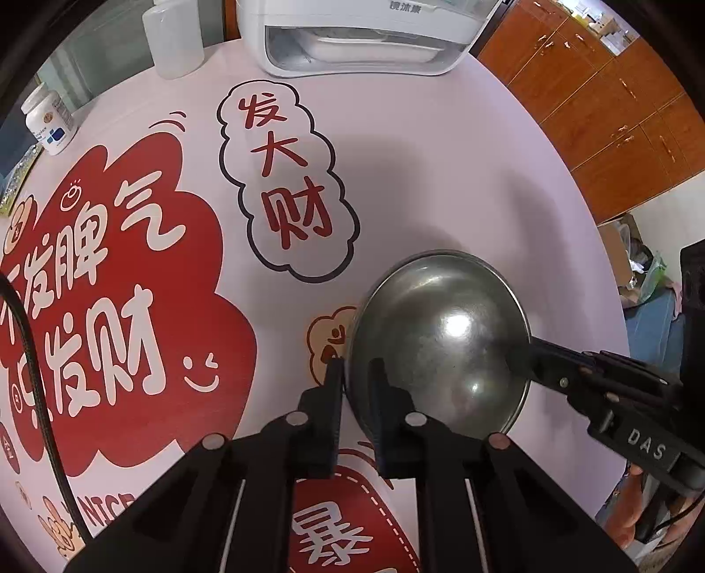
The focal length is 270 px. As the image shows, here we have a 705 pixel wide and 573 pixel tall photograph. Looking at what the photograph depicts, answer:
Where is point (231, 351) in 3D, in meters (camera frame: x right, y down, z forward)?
(-0.073, 0.032, 0.153)

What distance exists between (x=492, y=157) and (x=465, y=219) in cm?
10.7

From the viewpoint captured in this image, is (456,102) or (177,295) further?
(456,102)

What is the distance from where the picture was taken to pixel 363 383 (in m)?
0.119

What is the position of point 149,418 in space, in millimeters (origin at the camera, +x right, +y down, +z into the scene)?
(-134, 79, 131)

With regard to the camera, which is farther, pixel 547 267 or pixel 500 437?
pixel 547 267

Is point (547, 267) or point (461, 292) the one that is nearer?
point (461, 292)

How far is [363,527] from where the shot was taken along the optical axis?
14.5 cm

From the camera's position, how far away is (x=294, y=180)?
18.2 centimetres

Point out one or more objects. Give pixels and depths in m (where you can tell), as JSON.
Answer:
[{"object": "translucent squeeze bottle", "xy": [174, 39]}, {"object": "round stainless-steel bowl", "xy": [440, 344], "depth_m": 0.139}]

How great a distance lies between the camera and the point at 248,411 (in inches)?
5.81

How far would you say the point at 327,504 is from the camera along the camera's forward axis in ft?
0.474

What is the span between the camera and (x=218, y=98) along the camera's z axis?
184 millimetres

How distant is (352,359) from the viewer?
0.386ft

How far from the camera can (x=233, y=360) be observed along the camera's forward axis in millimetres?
152

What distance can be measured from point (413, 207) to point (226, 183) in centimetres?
14.3

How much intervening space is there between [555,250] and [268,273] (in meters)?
0.287

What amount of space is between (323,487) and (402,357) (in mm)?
105
